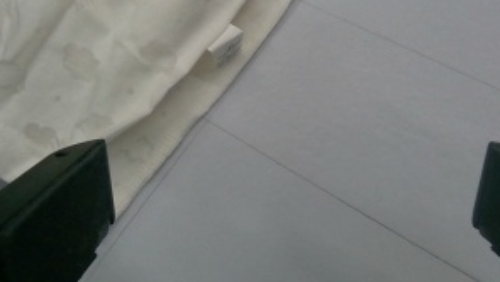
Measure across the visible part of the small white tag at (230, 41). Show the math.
Physical span ≈ 1.9 cm
Edges: (213, 59), (241, 31)
Span in pixels = √((241 − 213)² + (59 − 31)²) = 40 px
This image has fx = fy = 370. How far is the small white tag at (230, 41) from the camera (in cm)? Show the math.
Distance = focal length × physical span ÷ span in pixels = 370 × 1.9 ÷ 40 = 17.6 cm
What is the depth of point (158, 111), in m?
0.187
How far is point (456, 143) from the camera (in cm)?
17.6
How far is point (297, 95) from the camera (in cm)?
19.1
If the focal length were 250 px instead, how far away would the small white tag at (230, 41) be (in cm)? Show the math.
Distance = focal length × physical span ÷ span in pixels = 250 × 1.9 ÷ 40 = 11.9 cm
